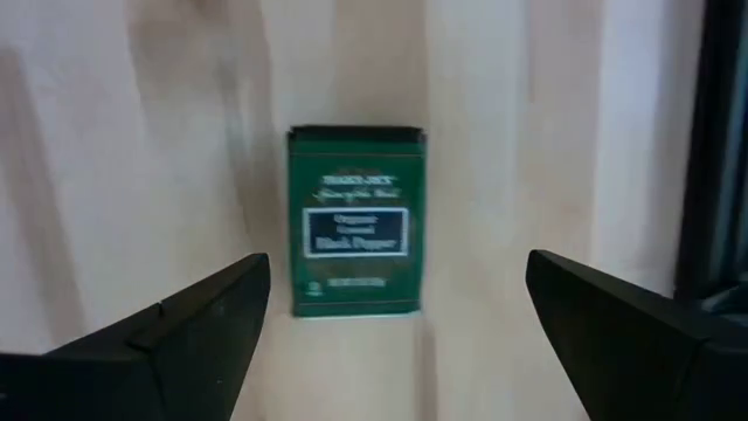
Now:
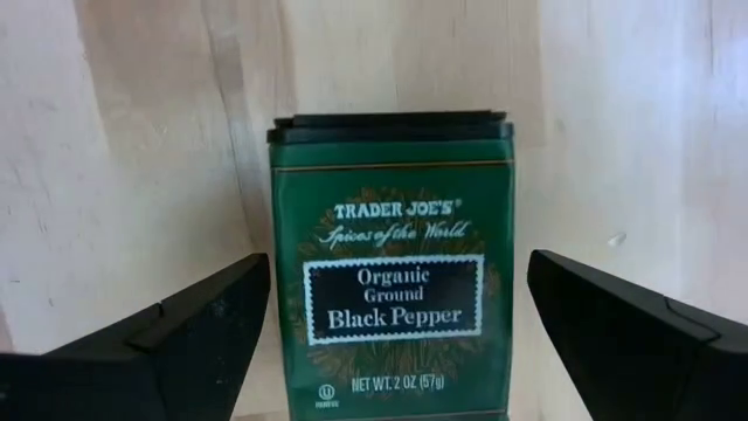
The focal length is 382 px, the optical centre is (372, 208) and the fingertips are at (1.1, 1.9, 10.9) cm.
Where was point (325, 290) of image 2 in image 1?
[315, 225]
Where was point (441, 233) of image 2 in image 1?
[383, 194]
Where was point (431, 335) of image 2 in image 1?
[377, 254]
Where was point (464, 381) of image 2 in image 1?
[395, 282]
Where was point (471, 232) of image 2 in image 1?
[401, 194]
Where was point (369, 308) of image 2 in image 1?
[341, 237]
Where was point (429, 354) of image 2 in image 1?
[375, 266]
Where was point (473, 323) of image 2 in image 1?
[400, 248]
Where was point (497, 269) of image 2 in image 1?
[415, 217]
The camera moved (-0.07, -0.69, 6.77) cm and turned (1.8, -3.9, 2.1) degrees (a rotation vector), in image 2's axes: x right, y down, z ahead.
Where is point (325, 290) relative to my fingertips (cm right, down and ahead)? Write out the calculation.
In image 1: (315, 225)
Lens distortion: small
Without the rotation = (315, 225) rotated by (-1.8, 3.9, -2.1) degrees = (342, 238)
Shift in y = 238 - 290 = -52 px
Pixels from centre = 238 - 208 = 30 px
Depth = (focal length * move down - pixels from centre * move ahead) / shift = (382 * (-0.69) - 30 * 6.77) / (-52) = (-263.58 - 203.1) / (-52) = -466.68 / (-52) = 9.0 cm
Right of the camera = (x - centre x) * depth / focal length = (325 - 372) * 9.0 / 382 = -1.1 cm
Down from the camera = (y - centre y) * depth / focal length = (290 - 208) * 9.0 / 382 = 1.9 cm
From the fingertips = (right, down, depth) - fingertips = (-1.1, 1.9, 9.0) - (1.1, 1.9, 10.9) = (-2.2, 0.0, -1.9) cm
Would the fingertips close on that exact spot? maybe
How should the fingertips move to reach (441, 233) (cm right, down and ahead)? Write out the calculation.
In image 1: (383, 194)
Lens distortion: small
Without the rotation = (383, 194) rotated by (-1.8, 3.9, -2.1) degrees = (409, 205)
Shift in x = 409 - 441 = -32 px
Pixels from centre = 409 - 372 = 37 px
Depth = (focal length * move right - pixels from centre * move ahead) / shift = (382 * (-0.07) - 37 * 6.77) / (-32) = (-26.74 - 250.49) / (-32) = -277.23 / (-32) = 8.7 cm
Right of the camera = (x - centre x) * depth / focal length = (441 - 372) * 8.7 / 382 = 1.6 cm
Down from the camera = (y - centre y) * depth / focal length = (233 - 208) * 8.7 / 382 = 0.6 cm
From the fingertips = (right, down, depth) - fingertips = (1.6, 0.6, 8.7) - (1.1, 1.9, 10.9) = (0.5, -1.3, -2.2) cm
Would the fingertips close on that exact spot? no
